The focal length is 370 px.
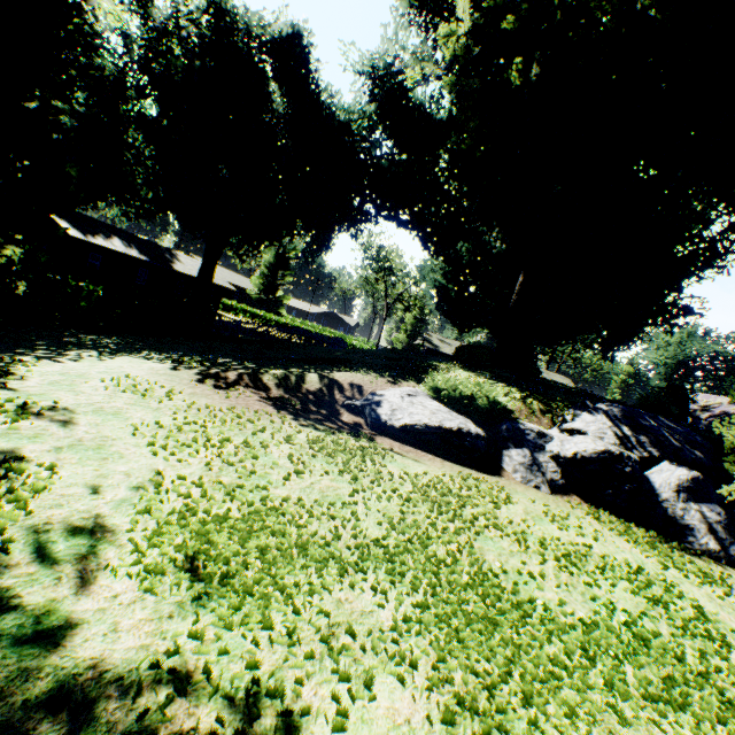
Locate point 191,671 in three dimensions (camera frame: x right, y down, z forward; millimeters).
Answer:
(-1199, 2066, 2500)

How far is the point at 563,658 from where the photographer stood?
3.81 meters

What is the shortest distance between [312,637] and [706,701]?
4319 mm

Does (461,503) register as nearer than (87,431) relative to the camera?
No

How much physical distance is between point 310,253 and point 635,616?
4607 centimetres

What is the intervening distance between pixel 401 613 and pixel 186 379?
7944 mm

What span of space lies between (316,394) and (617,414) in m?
9.95

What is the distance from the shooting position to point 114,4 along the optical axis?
1812cm

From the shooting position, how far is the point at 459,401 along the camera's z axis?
12055 mm

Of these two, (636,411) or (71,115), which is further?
(71,115)

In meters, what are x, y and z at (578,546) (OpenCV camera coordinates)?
(4.06, 3.44, 7.09)

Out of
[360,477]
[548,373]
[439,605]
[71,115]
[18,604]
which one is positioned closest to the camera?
[18,604]

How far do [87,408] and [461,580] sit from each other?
625 cm

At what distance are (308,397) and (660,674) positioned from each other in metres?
9.22

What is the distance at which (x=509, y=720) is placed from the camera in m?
2.90

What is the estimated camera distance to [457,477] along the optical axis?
8797 mm

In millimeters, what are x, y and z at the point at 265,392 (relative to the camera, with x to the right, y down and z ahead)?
(-3016, 733, 10906)

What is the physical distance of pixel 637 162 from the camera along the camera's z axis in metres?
19.5

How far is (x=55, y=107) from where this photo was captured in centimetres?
1773

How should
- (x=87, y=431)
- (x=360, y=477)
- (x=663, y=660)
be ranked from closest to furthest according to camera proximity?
(x=663, y=660), (x=87, y=431), (x=360, y=477)

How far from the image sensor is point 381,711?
265 cm

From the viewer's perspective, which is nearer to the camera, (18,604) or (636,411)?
(18,604)

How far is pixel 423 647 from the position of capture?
3.39 m
